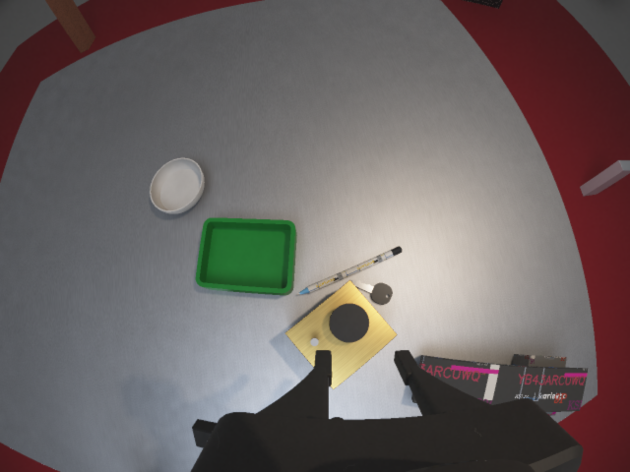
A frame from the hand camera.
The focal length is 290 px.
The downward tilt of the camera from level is 73 deg.
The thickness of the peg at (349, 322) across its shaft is 37 mm.
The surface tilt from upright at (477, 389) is 76 deg.
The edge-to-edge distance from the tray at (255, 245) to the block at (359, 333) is 34 mm.
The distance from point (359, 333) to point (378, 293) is 88 mm.
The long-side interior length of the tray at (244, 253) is 103 mm.
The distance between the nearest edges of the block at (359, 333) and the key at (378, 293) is 8 mm.
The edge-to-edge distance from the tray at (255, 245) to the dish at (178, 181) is 35 mm.
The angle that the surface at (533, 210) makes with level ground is 0 deg.
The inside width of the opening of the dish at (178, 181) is 77 mm.
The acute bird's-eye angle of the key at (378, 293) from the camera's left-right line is 25 deg.
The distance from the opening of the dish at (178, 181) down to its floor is 19 mm.
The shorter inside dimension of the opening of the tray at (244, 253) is 74 mm.
